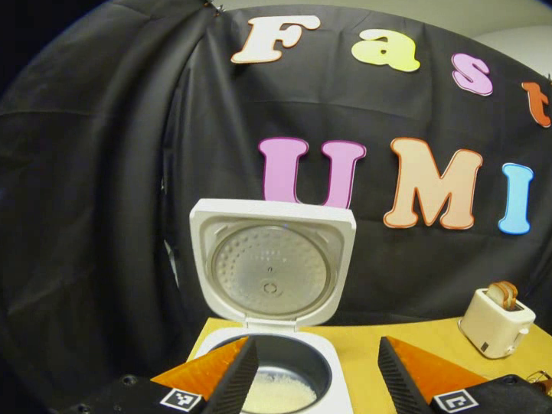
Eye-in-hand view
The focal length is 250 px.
Question: What is the distance between the camera and the spot at (344, 353) in m?
Answer: 0.475

Question: How far into the scene is the spot at (527, 277), counting from the camera in m?
Answer: 0.499

Question: Estimate how far from the lens the spot at (215, 232) is. (in m)
Answer: 0.329

Question: which of the spot at (483, 177) and the spot at (496, 373) does the camera see from farther away
Answer: spot at (483, 177)

Question: Tell me the distance from the viewpoint to the spot at (370, 145). (in m)
Answer: 0.626

Question: i need the depth for the spot at (275, 125)
(in m)
Answer: 0.672

Question: Roughly how far is the spot at (496, 373) from the spot at (344, 353) in the actual scene in m?
Answer: 0.415

